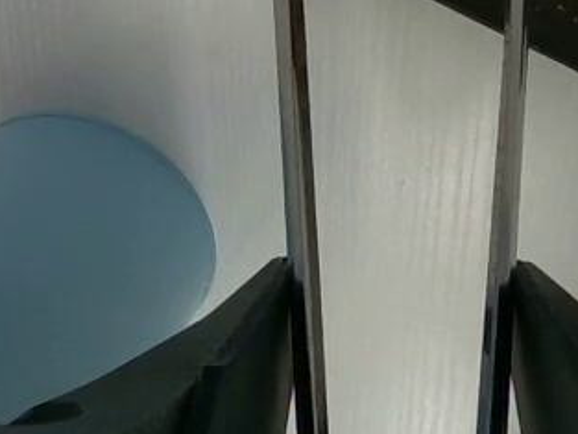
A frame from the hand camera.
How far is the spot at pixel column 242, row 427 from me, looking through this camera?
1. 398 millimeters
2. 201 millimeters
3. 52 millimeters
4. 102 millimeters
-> 4. 102 millimeters
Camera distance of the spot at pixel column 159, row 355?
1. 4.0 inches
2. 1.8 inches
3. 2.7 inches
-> 1. 4.0 inches
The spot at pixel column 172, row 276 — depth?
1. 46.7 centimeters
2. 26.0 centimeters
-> 2. 26.0 centimeters
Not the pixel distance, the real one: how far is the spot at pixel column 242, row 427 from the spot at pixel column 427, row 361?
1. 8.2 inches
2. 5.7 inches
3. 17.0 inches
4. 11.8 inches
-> 1. 8.2 inches
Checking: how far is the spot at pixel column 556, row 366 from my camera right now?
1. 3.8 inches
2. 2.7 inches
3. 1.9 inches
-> 1. 3.8 inches
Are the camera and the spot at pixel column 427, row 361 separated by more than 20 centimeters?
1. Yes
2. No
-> 1. Yes
